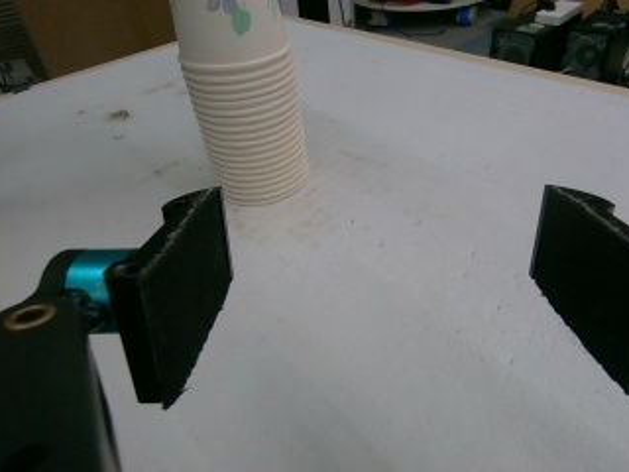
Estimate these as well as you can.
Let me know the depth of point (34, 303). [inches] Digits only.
2.8
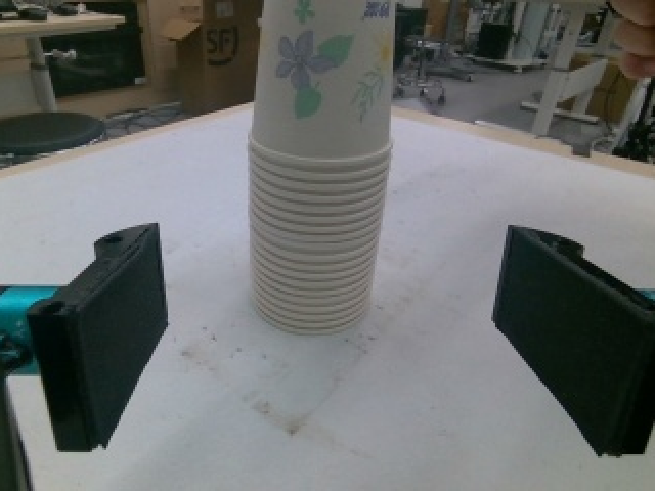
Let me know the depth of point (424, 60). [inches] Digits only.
147.5
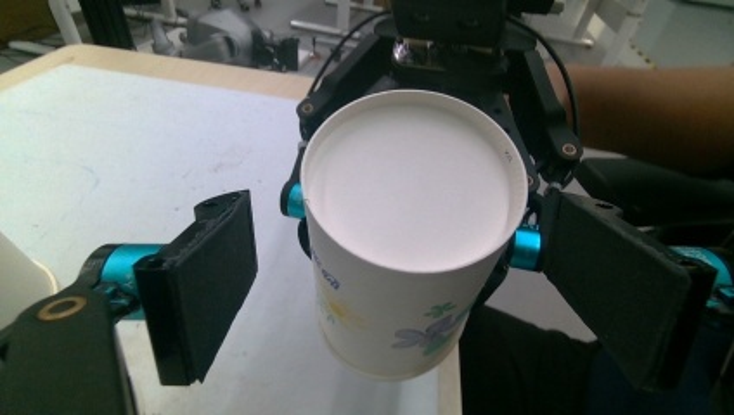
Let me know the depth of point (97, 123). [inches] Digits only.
15.7
